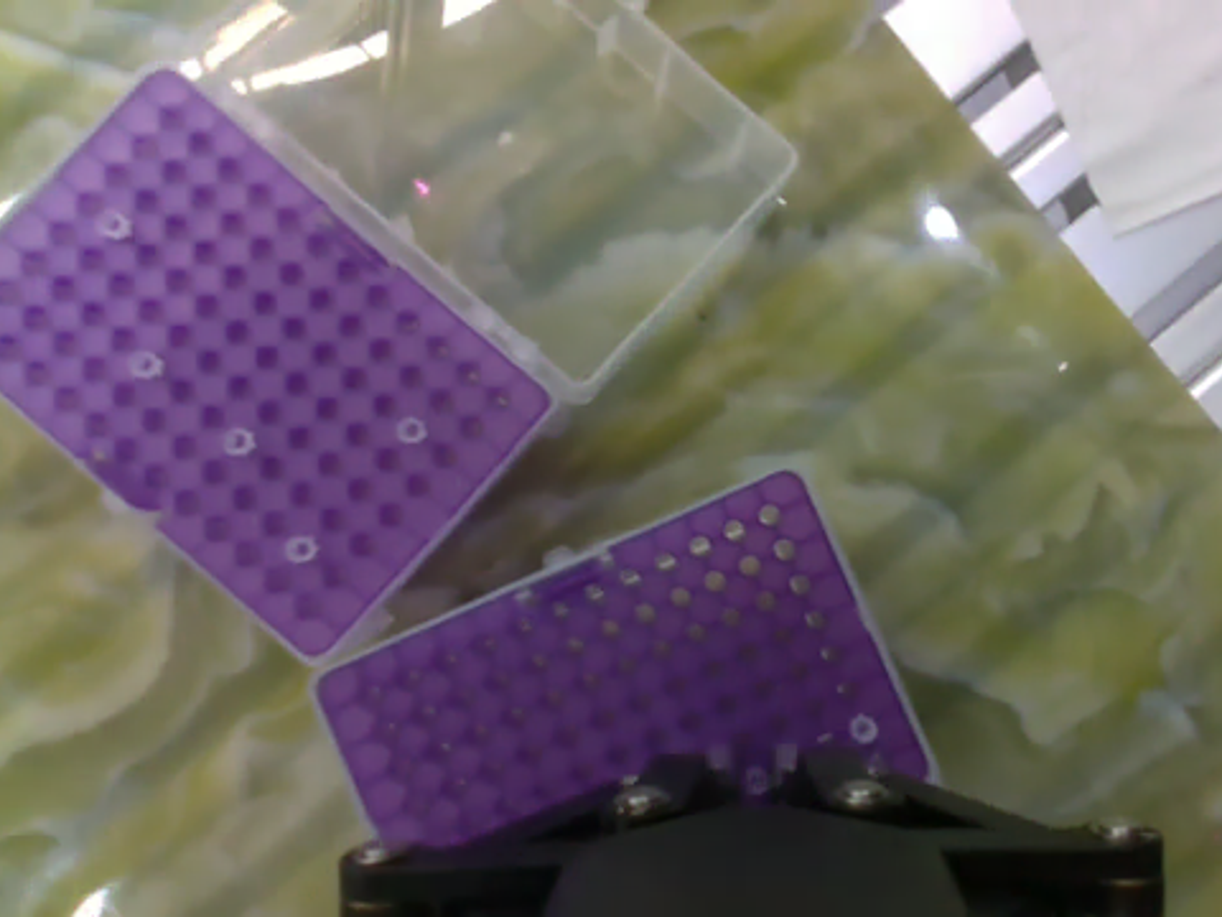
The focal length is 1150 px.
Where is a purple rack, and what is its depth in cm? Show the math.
Position in the image: (253, 378)
Edge pixels: (40, 188), (439, 537)
Size in pixels = √((439 − 40)² + (537 − 188)²) = 530 px
Physical size ≈ 12.0 cm
Distance from the camera = focal length × physical size / size in pixels = 1150 × 12.0 / 530 = 26.0 cm
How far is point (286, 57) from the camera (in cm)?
31.2
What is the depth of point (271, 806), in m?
0.30
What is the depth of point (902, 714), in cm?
26.7
